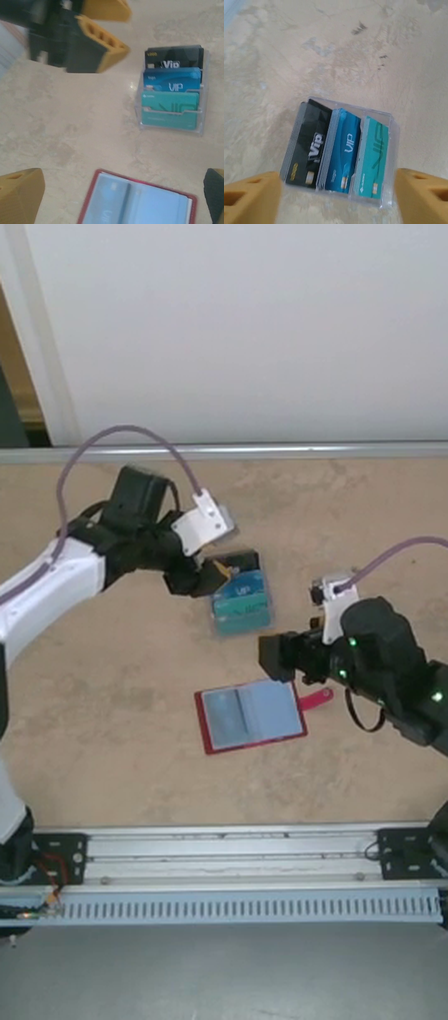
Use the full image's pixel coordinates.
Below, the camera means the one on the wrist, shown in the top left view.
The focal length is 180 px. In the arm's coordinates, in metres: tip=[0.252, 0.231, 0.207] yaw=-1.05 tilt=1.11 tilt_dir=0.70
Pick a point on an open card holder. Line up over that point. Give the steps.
Open card holder: pixel (138, 200)
Spot straight below the gripper: (174, 214)
Offset right in the image ≈ -0.047 m
Offset up in the image ≈ 0.018 m
Image right, in the arm's axes = (cos(yaw), sin(yaw)) = (cos(-1.05), sin(-1.05)) = (0.498, -0.867)
Image up, in the arm's axes = (-sin(yaw), cos(yaw)) = (0.867, 0.498)
Move = offset right × image right + offset up × image up = -0.047 × (0.498, -0.867) + 0.018 × (0.867, 0.498) = (-0.008, 0.050) m
New position = tip + move = (0.252, 0.231) + (-0.008, 0.050) = (0.244, 0.281) m
Distance to move = √((-0.008)² + 0.050²) = 0.051 m
Lined up already (within 0.02 m)? 0.051 ≥ 0.02, so no
